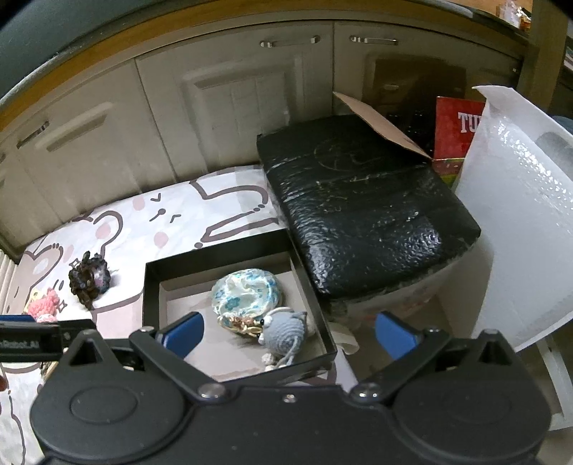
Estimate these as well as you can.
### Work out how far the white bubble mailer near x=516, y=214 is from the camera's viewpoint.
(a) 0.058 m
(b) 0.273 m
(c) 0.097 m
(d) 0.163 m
b

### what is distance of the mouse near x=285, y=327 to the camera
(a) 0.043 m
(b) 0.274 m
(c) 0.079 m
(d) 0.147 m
b

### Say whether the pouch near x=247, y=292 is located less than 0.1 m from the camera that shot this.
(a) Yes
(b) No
b

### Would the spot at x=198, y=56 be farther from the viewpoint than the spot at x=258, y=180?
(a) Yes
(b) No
b

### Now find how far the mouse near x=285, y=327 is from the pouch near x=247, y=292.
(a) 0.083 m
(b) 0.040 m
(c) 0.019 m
a

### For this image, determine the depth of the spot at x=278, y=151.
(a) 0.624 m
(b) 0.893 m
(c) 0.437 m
c

